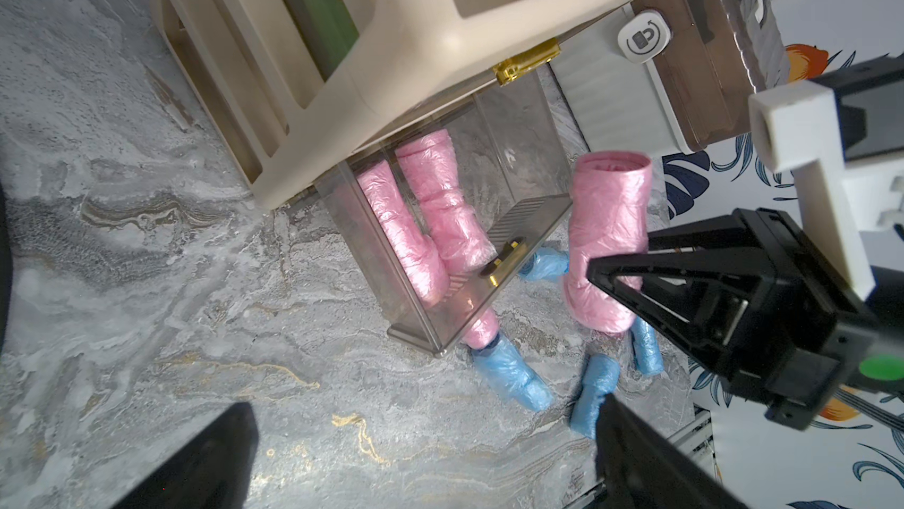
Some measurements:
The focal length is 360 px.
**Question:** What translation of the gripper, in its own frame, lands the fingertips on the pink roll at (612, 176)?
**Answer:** 122 millimeters right / 5 millimeters up / 162 millimeters forward.

